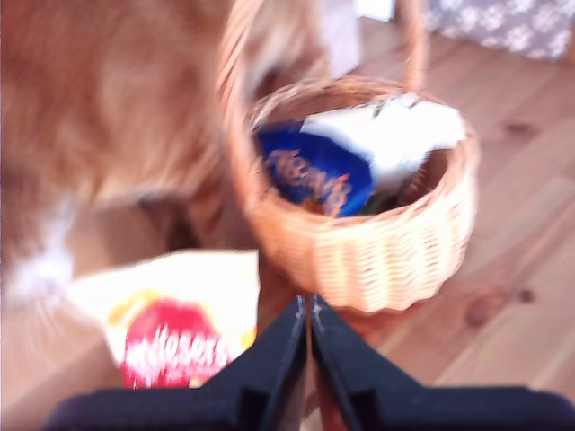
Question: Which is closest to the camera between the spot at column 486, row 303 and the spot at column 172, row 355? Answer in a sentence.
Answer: It looks like the spot at column 172, row 355 is nearer.

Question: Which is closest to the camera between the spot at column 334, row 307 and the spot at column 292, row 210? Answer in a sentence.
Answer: It looks like the spot at column 292, row 210 is nearer.

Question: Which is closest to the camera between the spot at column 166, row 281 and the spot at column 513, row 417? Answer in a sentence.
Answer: It looks like the spot at column 513, row 417 is nearer.

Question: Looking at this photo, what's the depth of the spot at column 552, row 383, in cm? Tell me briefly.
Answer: About 29.7 centimeters.

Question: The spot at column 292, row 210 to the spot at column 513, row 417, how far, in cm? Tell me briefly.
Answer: Estimated: 24.9 centimeters.

